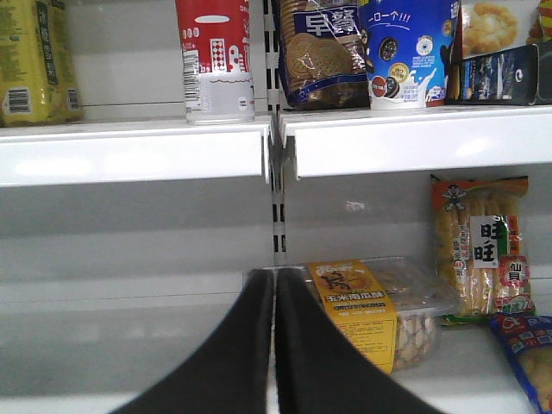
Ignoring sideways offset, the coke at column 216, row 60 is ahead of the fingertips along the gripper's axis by 0.224 metres.
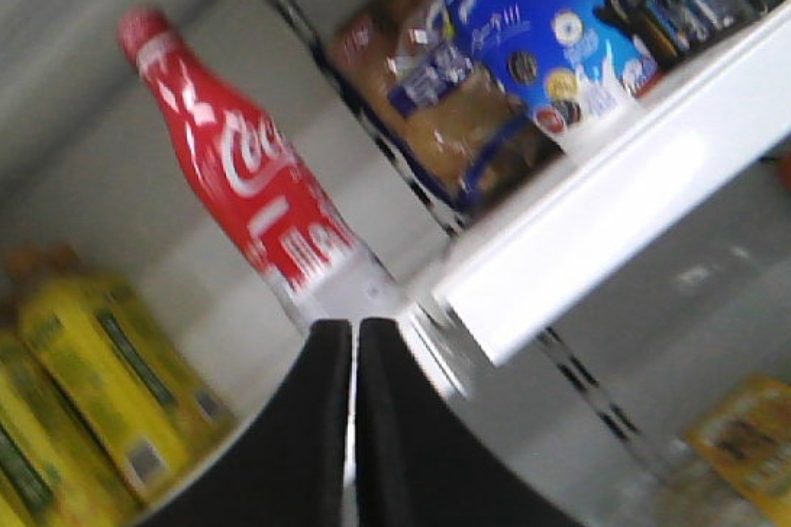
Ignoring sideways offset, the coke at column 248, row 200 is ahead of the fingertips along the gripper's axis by 0.221 metres.
